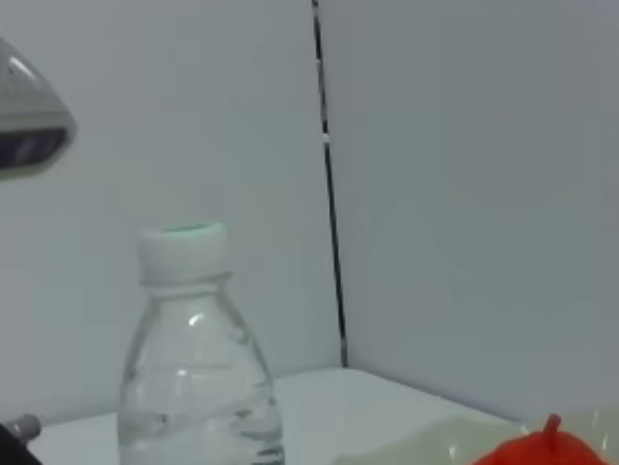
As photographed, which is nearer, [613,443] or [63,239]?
[613,443]

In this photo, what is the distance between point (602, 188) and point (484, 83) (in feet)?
0.380

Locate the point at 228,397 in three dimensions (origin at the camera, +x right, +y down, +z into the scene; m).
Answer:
(-0.029, 0.059, 0.482)

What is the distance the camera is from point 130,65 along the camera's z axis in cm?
91.5

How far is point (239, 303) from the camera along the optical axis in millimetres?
971

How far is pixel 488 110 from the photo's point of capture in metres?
0.806

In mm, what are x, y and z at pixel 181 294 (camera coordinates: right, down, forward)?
(-46, 22, 481)

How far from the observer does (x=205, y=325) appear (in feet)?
1.588

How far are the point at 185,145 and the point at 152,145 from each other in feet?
0.080

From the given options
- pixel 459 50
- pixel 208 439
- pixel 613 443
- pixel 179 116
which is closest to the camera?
pixel 208 439

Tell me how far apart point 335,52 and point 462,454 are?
41.5 centimetres

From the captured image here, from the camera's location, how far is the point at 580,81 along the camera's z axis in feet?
2.388

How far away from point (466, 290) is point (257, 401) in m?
0.386

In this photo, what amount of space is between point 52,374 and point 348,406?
0.202 metres

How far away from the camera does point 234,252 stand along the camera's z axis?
96.4cm

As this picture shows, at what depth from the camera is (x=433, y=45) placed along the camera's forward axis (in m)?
0.848

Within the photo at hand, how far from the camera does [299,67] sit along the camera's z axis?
0.969 m

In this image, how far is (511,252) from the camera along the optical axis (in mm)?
808

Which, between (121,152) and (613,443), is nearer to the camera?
(613,443)

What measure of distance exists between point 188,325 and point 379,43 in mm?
456

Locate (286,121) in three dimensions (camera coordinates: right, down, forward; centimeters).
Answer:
(-1.7, -8.0, 97.0)

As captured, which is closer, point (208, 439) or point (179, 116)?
point (208, 439)

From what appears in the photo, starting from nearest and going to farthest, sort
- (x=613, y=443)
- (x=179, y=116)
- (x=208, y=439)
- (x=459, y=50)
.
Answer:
(x=208, y=439)
(x=613, y=443)
(x=459, y=50)
(x=179, y=116)
